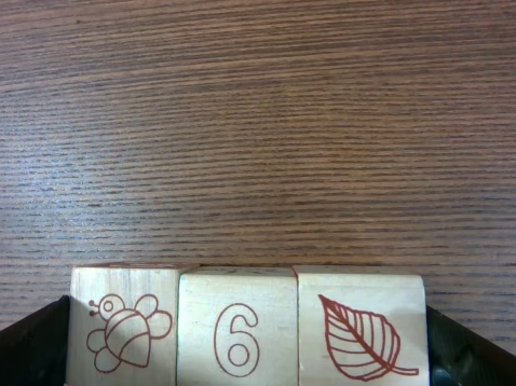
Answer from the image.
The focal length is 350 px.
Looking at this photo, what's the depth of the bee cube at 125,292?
0.084 metres.

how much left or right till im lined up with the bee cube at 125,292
0.027 metres to the left.

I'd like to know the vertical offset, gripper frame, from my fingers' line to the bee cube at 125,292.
0.014 metres up.

